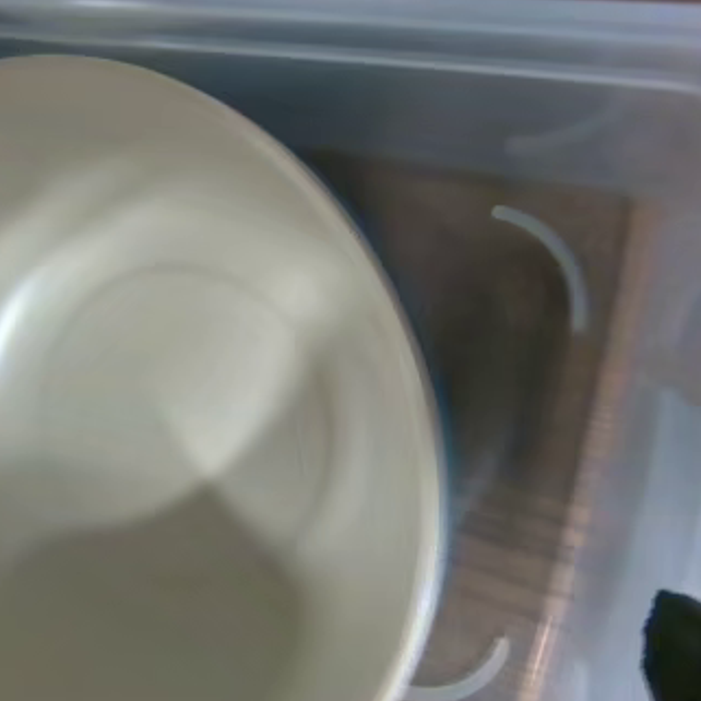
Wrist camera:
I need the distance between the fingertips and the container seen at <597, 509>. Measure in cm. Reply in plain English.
The distance from the fingertips to the container seen at <597, 509> is 12.7 cm.
